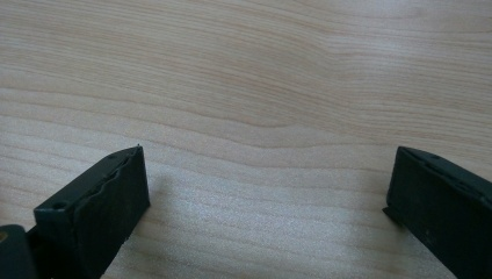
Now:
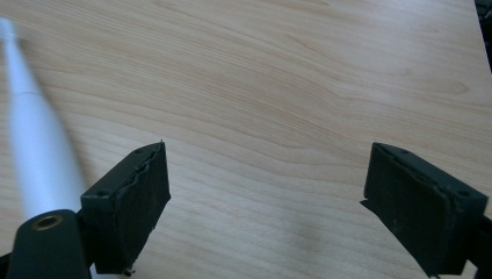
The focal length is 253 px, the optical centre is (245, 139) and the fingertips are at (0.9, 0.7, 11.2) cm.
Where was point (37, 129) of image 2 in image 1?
out of view
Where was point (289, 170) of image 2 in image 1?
[268, 158]
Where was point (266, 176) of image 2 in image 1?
[235, 170]
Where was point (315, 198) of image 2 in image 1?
[305, 194]
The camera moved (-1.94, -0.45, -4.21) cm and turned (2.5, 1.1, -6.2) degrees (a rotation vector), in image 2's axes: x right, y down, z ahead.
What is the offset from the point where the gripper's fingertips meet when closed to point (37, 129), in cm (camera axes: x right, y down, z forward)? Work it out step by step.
Same point in image 1: out of view, so can't triangulate
Depth ≈ 13.0 cm
Right of the camera = (x - centre x) · depth / focal length = (37 - 245) · 13.0 / 253 = -10.7 cm
Down from the camera = (y - centre y) · depth / focal length = (129 - 139) · 13.0 / 253 = -0.5 cm
From the fingertips = (right, down, depth) - fingertips = (-10.7, -0.5, 13.0) - (0.9, 0.7, 11.2) = (-11.6, -1.2, 1.8) cm
Between the fingers? no
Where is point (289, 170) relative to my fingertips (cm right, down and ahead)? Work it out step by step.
Same point in image 1: (268, 158)
Lens distortion: small
Without the rotation = (268, 158) rotated by (-2.5, -1.1, 6.2) degrees = (260, 171)
Disparity in x = 260 - 289 = -29 px
Pixels from centre = 260 - 245 = 15 px
Depth = (focal length · move right - pixels from centre · move ahead) / disparity = (253 · (-1.94) - 15 · (-4.21)) / (-29) = (-490.82 - (-63.15)) / (-29) = -427.67 / (-29) = 14.7 cm
Right of the camera = (x - centre x) · depth / focal length = (289 - 245) · 14.7 / 253 = 2.6 cm
Down from the camera = (y - centre y) · depth / focal length = (170 - 139) · 14.7 / 253 = 1.8 cm
From the fingertips = (right, down, depth) - fingertips = (2.6, 1.8, 14.7) - (0.9, 0.7, 11.2) = (1.7, 1.1, 3.5) cm
Between the fingers? no
